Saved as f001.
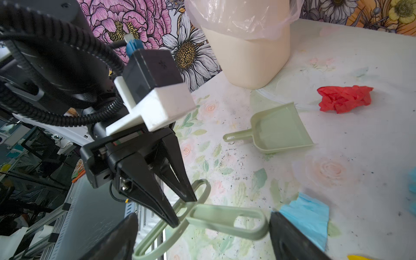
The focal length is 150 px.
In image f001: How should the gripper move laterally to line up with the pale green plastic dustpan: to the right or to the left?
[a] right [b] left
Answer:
[a] right
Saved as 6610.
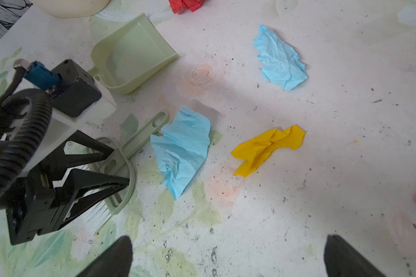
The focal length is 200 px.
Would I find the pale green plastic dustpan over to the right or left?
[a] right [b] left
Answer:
[b] left
